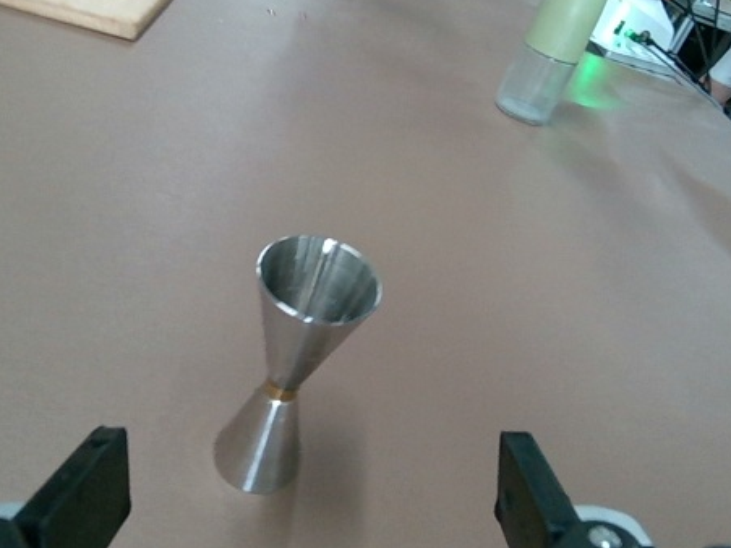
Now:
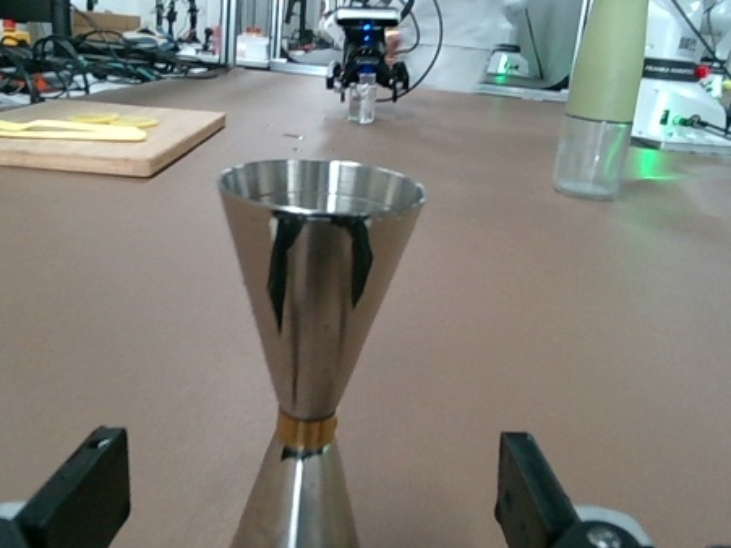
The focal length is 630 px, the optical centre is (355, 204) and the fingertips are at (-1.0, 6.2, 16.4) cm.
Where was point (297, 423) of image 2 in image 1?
[278, 389]
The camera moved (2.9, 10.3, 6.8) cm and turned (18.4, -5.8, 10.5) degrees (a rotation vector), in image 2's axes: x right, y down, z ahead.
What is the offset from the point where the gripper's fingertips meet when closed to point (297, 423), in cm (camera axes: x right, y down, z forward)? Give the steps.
Same point in image 1: (278, 389)
Lens distortion: small
With the camera's turn undone = (278, 389) rotated by (-18.4, 5.8, -10.5) degrees = (396, 646)
Disparity in y = 646 - 423 = 223 px
Pixels from centre = 646 - 204 = 442 px
Depth = (focal length * move down - pixels from centre * move ahead) / disparity = (630 * 10.3 - 442 * 6.8) / 223 = (6489 - 3005.6) / 223 = 3483.4 / 223 = 15.6 cm
Right of the camera = (x - centre x) * depth / focal length = (297 - 355) * 15.6 / 630 = -1.4 cm
Down from the camera = (y - centre y) * depth / focal length = (423 - 204) * 15.6 / 630 = 5.4 cm
From the fingertips = (right, down, depth) - fingertips = (-1.4, 5.4, 15.6) - (-1.0, 6.2, 16.4) = (-0.4, -0.8, -0.8) cm
Is that point where the fingertips would close? yes
